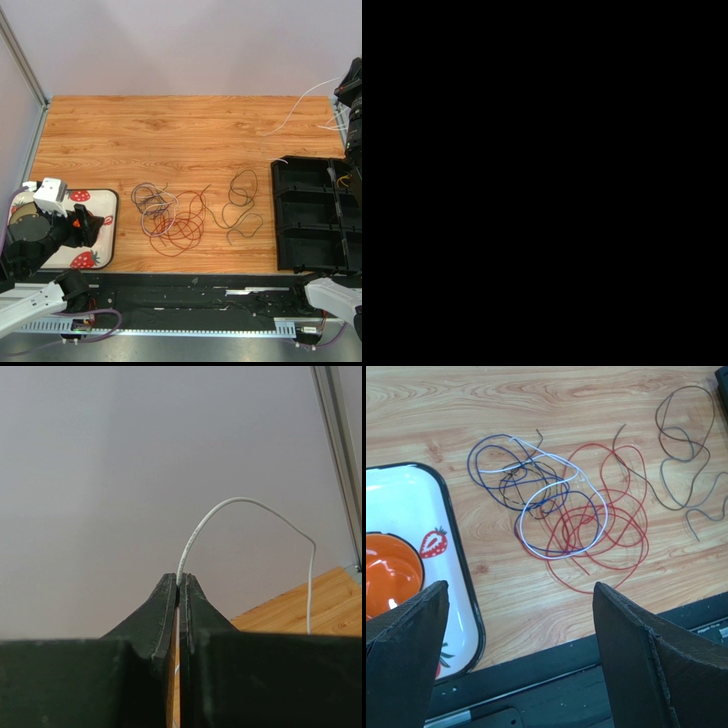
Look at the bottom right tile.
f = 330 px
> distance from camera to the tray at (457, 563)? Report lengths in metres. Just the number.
0.399
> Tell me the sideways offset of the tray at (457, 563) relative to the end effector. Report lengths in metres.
left by 0.080
